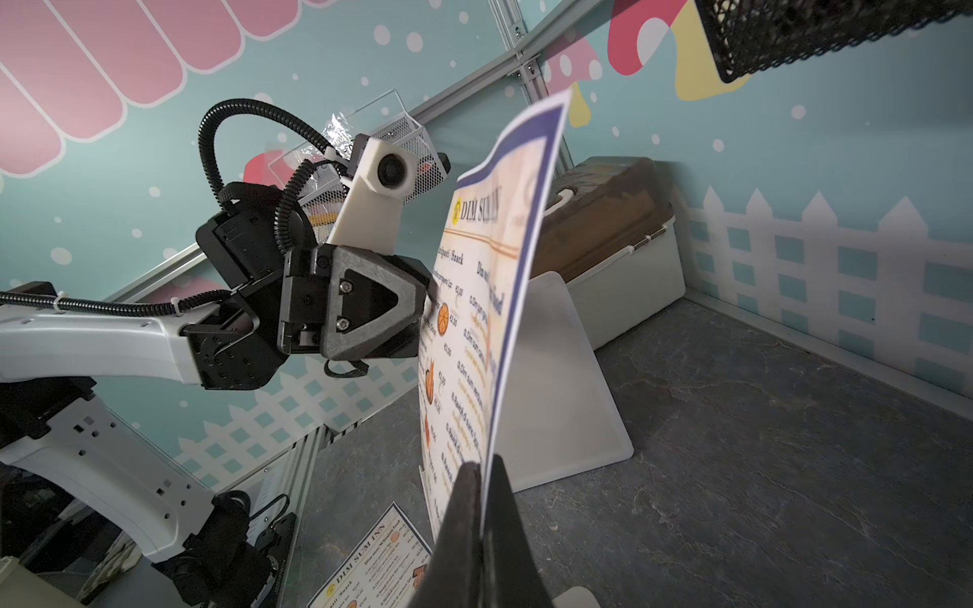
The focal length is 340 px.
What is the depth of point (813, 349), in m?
0.38
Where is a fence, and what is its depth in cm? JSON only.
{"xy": [876, 292], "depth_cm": 32.9}
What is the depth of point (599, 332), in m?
0.52
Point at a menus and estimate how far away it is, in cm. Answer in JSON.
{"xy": [468, 302], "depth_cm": 12.1}
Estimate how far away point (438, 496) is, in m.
0.13
